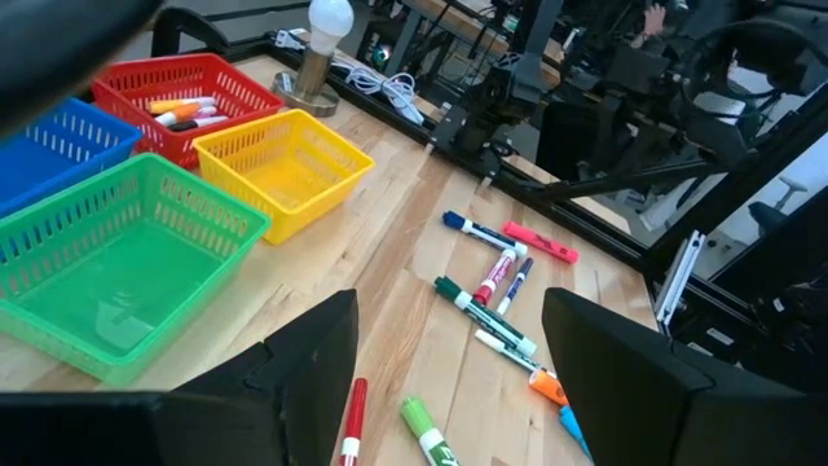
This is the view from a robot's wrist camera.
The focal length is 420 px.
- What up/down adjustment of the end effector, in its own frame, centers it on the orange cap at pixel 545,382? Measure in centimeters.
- 21.0 cm down.
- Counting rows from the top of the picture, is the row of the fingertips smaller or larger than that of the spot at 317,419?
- Smaller.
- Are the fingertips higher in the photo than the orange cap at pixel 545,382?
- Yes.
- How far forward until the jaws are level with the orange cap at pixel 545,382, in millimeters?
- About 230 mm.
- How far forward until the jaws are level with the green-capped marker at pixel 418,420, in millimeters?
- About 147 mm.
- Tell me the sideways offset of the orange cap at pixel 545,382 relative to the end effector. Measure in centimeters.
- 11.1 cm right.
